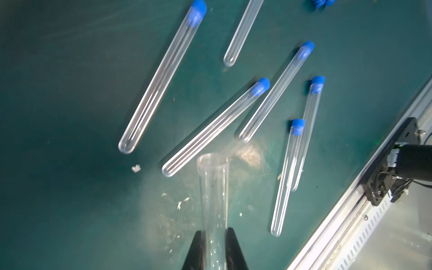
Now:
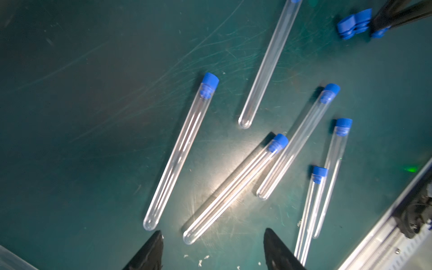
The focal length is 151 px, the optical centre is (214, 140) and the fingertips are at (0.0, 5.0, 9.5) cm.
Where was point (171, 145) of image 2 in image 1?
[154, 67]
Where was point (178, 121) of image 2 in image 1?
[164, 45]
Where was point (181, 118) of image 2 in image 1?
[167, 42]
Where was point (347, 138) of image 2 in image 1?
[320, 96]
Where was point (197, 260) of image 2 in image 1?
[177, 201]
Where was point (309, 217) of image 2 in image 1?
[287, 171]
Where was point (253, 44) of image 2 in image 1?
out of view
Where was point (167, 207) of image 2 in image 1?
[146, 133]
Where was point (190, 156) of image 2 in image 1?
[174, 83]
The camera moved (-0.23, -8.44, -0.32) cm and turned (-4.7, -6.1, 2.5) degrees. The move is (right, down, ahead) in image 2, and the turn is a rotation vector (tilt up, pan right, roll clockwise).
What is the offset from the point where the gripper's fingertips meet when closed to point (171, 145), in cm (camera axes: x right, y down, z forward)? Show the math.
In image 1: (154, 67)
Lens distortion: small
Corrected for the turn = (154, 67) rotated by (4.7, 6.1, -2.5) degrees = (166, 57)
Disparity in y = 57 - 145 = -88 px
Pixels from centre = 57 - 140 = -83 px
Depth = (focal length * move down - pixels from centre * move ahead) / disparity = (151 * (-8.44) - (-83) * (-0.32)) / (-88) = (-1274.44 - 26.56) / (-88) = -1301 / (-88) = 14.8 cm
Right of the camera = (x - centre x) * depth / focal length = (171 - 214) * 14.8 / 151 = -4.2 cm
Down from the camera = (y - centre y) * depth / focal length = (145 - 140) * 14.8 / 151 = 0.5 cm
From the fingertips = (right, down, depth) - fingertips = (-4.2, 0.5, 14.8) - (0.0, 5.0, 9.5) = (-4.2, -4.5, 5.3) cm
Between the fingers? no
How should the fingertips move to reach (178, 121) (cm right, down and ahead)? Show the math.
In image 1: (164, 45)
Lens distortion: small
Corrected for the turn = (164, 45) rotated by (4.7, 6.1, -2.5) degrees = (175, 32)
Disparity in y = 32 - 121 = -89 px
Pixels from centre = 32 - 140 = -108 px
Depth = (focal length * move down - pixels from centre * move ahead) / disparity = (151 * (-8.44) - (-108) * (-0.32)) / (-89) = (-1274.44 - 34.56) / (-89) = -1309 / (-89) = 14.7 cm
Right of the camera: about -3.4 cm
Down from the camera: about -1.7 cm
From the fingertips = (right, down, depth) - fingertips = (-3.4, -1.7, 14.7) - (0.0, 5.0, 9.5) = (-3.4, -6.7, 5.2) cm
Between the fingers? no
